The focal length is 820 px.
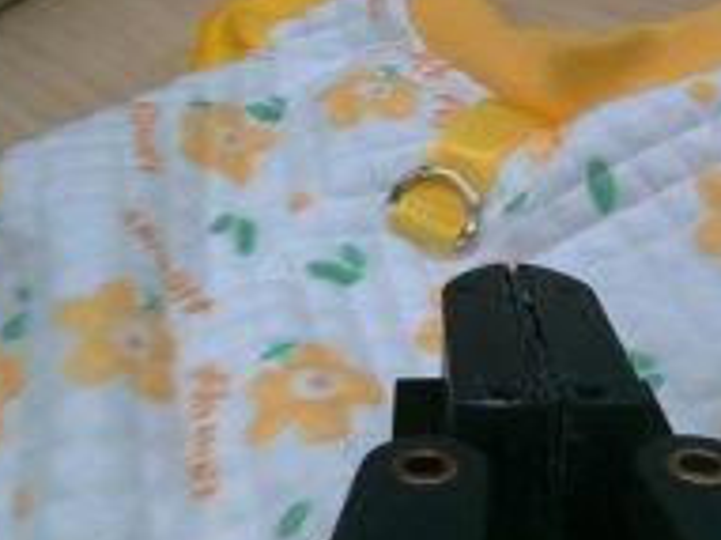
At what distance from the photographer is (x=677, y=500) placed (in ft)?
0.208

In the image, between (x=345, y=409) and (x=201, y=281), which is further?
(x=201, y=281)

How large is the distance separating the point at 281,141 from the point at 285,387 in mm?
80

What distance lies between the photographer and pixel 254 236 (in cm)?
21.2

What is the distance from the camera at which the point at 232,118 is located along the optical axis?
23.8 cm

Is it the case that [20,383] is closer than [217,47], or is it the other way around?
[20,383]

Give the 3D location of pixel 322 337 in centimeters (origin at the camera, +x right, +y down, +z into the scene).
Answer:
(-0.8, 1.6, 18.9)

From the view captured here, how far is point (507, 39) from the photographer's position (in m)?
0.235

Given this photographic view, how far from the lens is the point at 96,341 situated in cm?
18.7

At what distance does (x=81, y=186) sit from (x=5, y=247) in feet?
0.074

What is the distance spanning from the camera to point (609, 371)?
0.259 ft

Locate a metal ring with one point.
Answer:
(435, 202)

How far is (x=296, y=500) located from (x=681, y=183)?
0.112 metres

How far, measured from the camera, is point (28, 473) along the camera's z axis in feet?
0.572

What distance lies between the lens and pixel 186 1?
32.4 cm

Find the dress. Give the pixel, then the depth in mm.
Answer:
[152, 341], 190 mm

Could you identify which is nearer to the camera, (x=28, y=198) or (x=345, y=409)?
(x=345, y=409)

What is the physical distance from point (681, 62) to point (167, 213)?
0.135 meters

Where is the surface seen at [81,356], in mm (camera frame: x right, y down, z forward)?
(-60, 19, 184)
